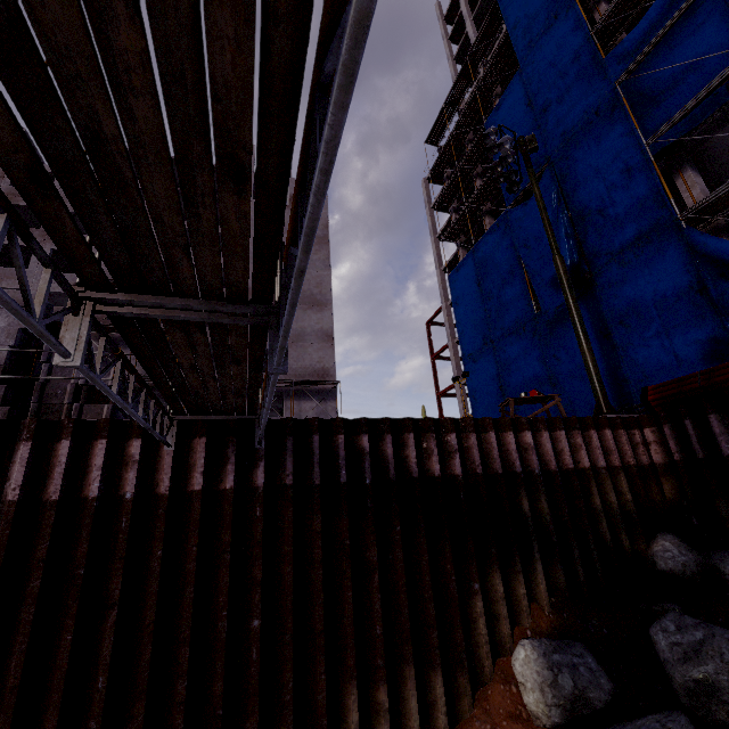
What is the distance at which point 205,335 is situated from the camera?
3.58 m

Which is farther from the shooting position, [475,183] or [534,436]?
[475,183]

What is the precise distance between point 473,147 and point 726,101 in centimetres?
1772

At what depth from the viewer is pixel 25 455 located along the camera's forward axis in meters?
5.59

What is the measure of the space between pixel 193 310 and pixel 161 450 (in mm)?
4222

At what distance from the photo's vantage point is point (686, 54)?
1482cm

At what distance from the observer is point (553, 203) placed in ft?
66.4

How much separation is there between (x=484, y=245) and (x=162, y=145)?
27.7m

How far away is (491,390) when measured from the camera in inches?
990

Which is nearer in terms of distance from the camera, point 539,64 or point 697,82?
point 697,82

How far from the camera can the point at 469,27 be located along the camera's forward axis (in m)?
40.2

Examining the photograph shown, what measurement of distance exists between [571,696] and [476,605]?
176 centimetres

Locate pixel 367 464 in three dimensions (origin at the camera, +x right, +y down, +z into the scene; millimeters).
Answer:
(56, 1944, 7109)

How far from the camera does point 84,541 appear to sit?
543 centimetres

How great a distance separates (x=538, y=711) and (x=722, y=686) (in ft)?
8.13

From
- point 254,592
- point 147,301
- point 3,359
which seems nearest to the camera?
point 147,301

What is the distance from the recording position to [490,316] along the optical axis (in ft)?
83.9

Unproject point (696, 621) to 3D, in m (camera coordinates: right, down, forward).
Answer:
(5.03, 3.89, 5.52)

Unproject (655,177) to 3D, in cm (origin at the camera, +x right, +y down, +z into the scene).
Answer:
(1224, -788, 1534)

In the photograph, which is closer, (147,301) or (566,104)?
(147,301)

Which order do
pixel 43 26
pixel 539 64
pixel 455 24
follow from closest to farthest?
pixel 43 26 < pixel 539 64 < pixel 455 24

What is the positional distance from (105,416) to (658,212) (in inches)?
799

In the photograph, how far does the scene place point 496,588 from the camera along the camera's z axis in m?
7.02
